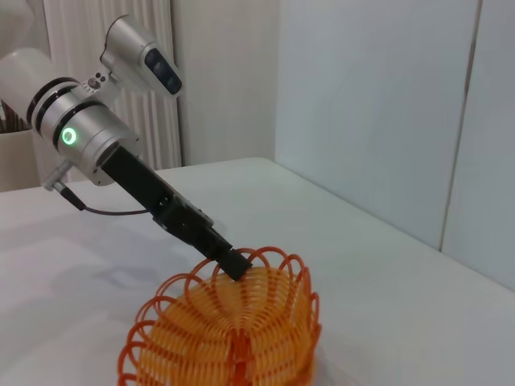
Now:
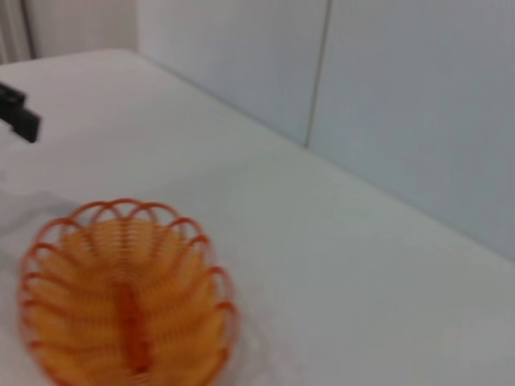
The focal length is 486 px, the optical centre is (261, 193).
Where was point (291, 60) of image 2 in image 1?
[424, 165]
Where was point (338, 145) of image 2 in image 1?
[476, 252]
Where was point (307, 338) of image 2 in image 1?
out of view
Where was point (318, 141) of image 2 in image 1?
[453, 246]
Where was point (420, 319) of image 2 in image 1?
out of view
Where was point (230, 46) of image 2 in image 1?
[363, 152]
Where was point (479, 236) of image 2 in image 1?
out of view
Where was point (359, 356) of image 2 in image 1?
out of view
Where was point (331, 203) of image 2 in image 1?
[469, 312]
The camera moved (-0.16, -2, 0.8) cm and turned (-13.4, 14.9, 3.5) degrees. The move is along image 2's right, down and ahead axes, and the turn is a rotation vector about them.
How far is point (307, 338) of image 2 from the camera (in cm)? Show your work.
In image 1: out of view, so can't triangulate
Depth by eye: about 32.9 cm
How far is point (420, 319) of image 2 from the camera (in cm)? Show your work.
In image 1: out of view, so can't triangulate
Depth by eye: about 35.2 cm
